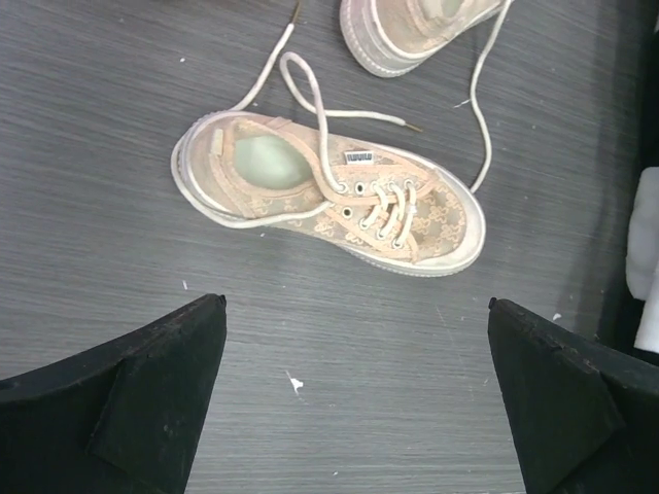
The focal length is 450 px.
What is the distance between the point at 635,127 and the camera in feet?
1.528

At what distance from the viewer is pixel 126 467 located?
89 millimetres

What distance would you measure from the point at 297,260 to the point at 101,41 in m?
0.209

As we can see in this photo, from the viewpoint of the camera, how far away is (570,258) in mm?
450

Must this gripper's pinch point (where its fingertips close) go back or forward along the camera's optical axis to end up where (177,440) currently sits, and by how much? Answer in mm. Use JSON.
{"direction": "back", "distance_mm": 37}

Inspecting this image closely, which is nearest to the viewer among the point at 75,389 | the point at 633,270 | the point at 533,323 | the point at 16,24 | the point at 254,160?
the point at 75,389

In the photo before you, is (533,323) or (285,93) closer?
(533,323)

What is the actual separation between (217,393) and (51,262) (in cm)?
15.2

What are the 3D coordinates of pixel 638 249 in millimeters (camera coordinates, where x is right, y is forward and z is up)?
(331, 449, -3)

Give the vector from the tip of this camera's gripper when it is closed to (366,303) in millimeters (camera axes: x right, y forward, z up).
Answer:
(23, 239, -30)

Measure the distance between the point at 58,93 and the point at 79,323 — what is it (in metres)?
0.160

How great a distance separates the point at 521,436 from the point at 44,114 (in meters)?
0.346

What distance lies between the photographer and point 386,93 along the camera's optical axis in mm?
382

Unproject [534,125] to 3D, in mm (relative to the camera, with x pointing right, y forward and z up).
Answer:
(205, 427, 122)

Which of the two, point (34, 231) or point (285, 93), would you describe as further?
point (285, 93)

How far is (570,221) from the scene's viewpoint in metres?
0.447

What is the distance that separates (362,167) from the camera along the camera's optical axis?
0.318 meters

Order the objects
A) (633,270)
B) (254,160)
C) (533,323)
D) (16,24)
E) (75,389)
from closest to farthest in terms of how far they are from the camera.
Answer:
(75,389) < (533,323) < (254,160) < (16,24) < (633,270)

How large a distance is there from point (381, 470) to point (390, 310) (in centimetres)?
14.9

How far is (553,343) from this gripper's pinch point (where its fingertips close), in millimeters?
68

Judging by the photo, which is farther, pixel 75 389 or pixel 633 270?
pixel 633 270

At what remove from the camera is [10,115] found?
0.310 meters

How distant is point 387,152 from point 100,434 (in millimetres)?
287

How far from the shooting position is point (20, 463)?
63 millimetres

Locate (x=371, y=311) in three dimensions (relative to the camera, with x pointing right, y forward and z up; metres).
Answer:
(0.037, 0.390, -0.057)

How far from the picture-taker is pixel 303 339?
0.374m

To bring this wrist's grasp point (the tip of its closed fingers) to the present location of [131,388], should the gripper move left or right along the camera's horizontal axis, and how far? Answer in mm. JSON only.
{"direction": "left", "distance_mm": 48}
